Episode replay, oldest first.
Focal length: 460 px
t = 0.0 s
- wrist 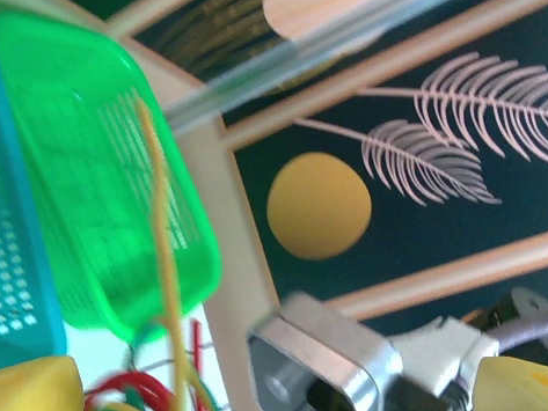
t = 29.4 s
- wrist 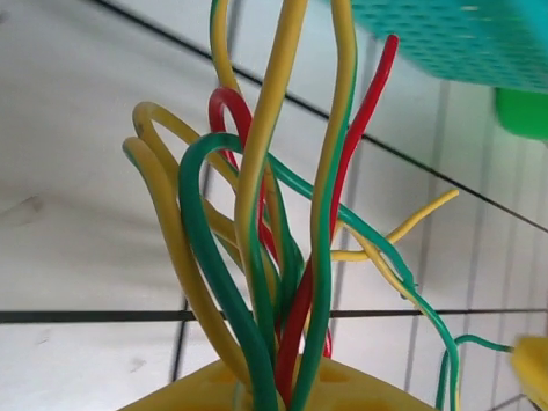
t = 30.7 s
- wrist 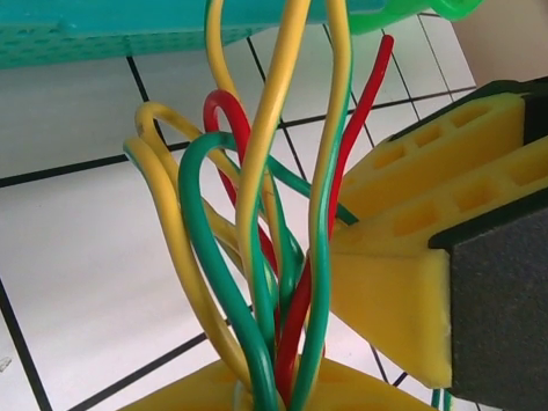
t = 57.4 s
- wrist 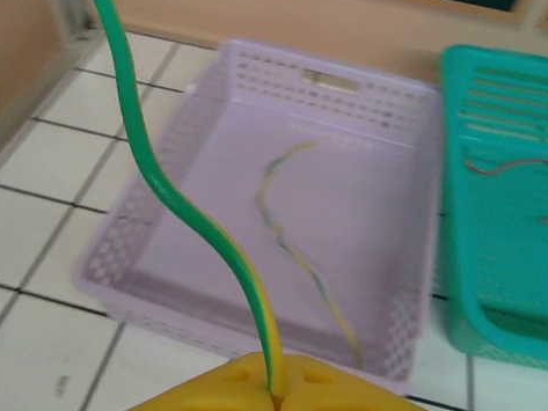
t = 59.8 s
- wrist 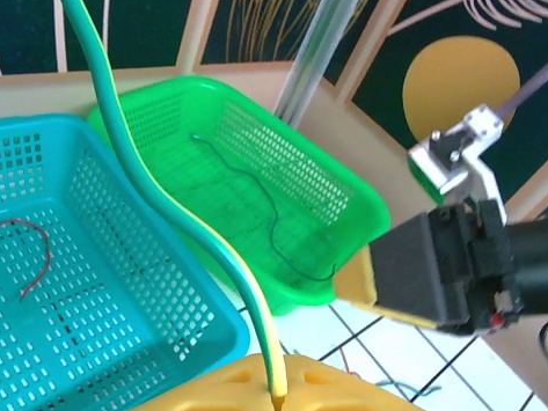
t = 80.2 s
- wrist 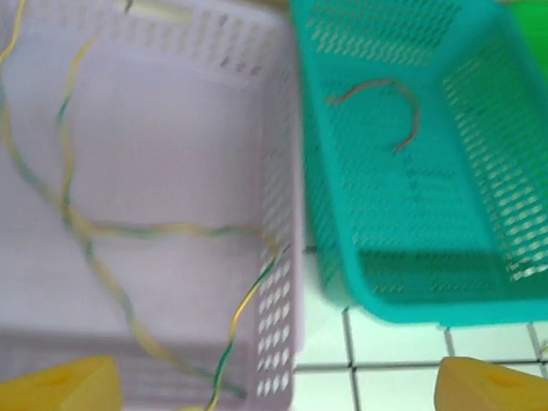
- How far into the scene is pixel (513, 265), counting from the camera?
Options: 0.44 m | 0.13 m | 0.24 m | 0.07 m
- 0.44 m
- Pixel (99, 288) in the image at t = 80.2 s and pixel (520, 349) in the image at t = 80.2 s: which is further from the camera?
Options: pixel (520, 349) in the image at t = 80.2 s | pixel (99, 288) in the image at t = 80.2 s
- pixel (520, 349) in the image at t = 80.2 s
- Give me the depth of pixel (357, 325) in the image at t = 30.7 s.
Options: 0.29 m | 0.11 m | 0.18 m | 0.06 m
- 0.11 m
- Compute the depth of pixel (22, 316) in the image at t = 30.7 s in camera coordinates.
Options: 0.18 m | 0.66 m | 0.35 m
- 0.18 m
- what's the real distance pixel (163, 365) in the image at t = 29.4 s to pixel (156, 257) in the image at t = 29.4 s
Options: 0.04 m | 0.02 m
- 0.04 m
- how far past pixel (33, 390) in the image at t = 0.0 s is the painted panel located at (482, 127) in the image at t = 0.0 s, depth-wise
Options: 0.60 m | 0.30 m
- 0.60 m
